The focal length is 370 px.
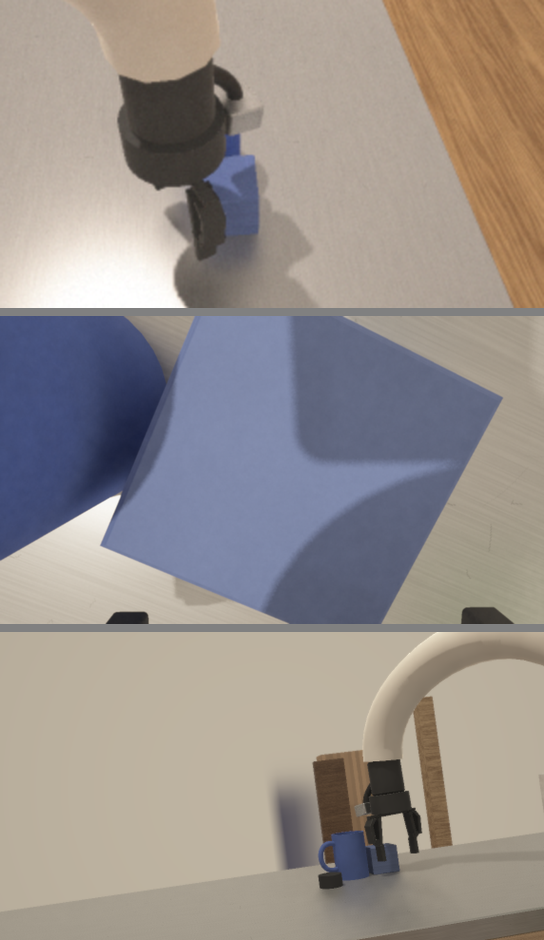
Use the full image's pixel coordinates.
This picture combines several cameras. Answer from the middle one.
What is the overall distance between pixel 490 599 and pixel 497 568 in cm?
1.2

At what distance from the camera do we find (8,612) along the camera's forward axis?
0.124 metres

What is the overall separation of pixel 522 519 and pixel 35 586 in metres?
0.165

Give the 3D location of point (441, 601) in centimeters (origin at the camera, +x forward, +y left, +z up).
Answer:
(12.9, -5.9, -4.6)

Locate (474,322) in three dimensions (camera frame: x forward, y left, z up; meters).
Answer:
(0.115, -0.063, 0.046)

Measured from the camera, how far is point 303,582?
0.068m

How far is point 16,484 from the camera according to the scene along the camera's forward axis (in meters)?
0.046

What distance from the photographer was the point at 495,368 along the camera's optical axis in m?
0.117

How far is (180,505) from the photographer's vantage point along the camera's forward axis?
0.065 m

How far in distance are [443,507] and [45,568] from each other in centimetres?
12.2

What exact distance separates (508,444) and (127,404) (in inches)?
4.58

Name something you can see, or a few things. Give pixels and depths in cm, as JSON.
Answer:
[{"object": "block", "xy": [298, 466], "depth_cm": 6.4}]

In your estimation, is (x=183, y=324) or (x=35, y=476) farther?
(x=183, y=324)

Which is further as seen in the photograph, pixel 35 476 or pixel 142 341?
pixel 142 341

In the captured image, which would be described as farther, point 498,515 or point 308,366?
point 498,515

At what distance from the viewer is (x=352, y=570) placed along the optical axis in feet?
0.222

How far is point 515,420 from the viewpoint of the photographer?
0.393ft

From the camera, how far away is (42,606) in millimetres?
124
